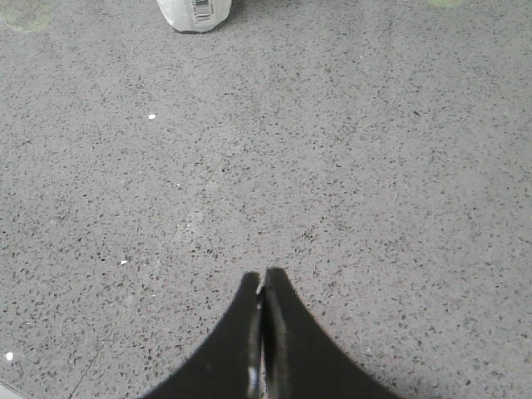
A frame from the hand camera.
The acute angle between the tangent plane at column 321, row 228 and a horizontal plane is 0 deg.
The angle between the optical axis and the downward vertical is 35 deg.
